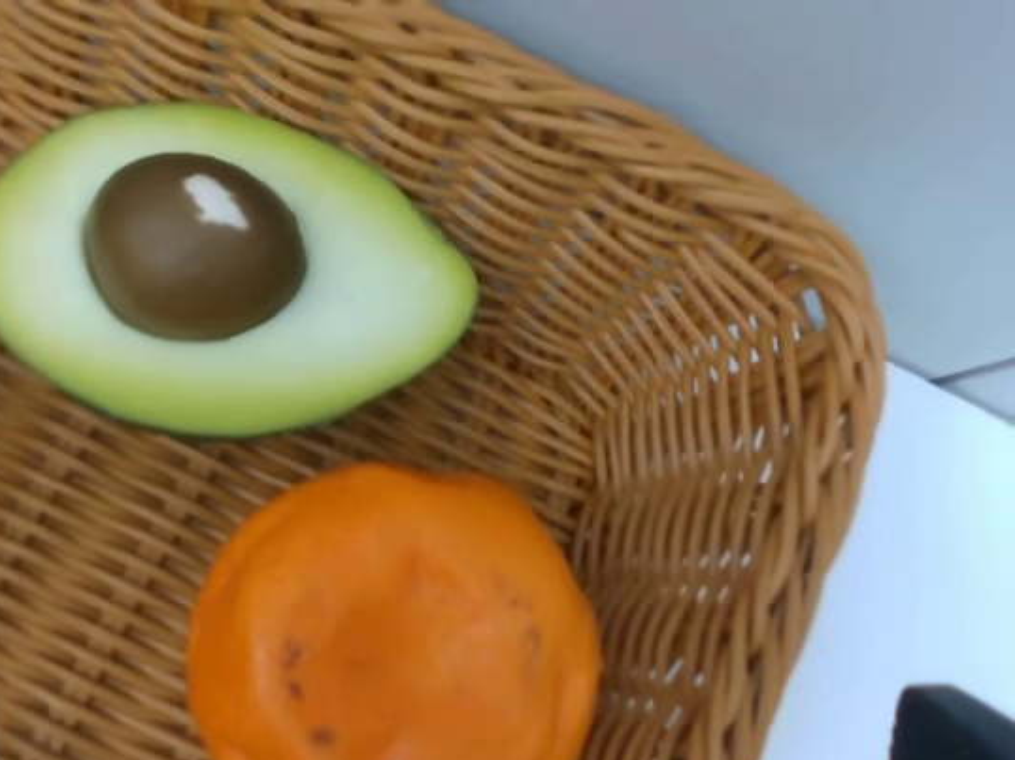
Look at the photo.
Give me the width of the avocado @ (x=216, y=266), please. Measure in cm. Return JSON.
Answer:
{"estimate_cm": 8.4}
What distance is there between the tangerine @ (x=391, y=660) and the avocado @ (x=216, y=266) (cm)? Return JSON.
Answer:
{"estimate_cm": 7.4}
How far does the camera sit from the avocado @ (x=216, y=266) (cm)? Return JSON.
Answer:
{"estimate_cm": 19.8}
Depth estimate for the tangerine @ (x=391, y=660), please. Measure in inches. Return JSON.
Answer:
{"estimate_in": 7.4}
